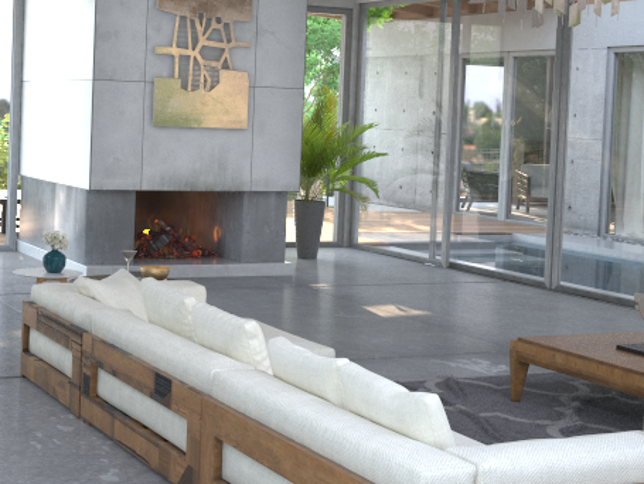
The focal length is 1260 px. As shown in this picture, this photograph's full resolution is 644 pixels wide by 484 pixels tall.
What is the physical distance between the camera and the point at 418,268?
12666 mm

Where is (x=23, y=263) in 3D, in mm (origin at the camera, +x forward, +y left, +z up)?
(11428, 2757, -211)

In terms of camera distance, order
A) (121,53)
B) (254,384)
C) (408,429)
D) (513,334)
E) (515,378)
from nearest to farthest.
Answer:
(408,429), (254,384), (515,378), (513,334), (121,53)

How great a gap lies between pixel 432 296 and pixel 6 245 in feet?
14.5

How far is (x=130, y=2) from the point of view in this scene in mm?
10539

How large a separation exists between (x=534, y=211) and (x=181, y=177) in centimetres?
325

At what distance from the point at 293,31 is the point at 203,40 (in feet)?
3.04

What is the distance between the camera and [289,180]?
11505 millimetres

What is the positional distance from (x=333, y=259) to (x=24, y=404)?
7.10 metres

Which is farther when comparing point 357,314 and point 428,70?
point 428,70

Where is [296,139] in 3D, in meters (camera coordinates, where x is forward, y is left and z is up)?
(11.50, 0.23, 0.94)

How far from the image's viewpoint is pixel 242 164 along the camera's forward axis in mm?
11253

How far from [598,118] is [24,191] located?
546 cm

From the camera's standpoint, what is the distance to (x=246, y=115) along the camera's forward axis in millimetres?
11173

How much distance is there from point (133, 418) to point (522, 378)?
234 cm

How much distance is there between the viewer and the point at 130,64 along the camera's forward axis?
10604 mm

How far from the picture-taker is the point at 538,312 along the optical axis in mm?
10169

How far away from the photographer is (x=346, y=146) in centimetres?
1312

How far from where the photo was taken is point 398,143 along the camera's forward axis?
44.2ft

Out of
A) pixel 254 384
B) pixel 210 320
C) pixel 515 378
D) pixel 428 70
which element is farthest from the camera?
pixel 428 70

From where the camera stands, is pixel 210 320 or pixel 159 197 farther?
pixel 159 197

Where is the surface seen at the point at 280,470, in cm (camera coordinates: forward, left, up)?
(418, 14, -75)

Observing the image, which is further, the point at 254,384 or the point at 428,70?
the point at 428,70
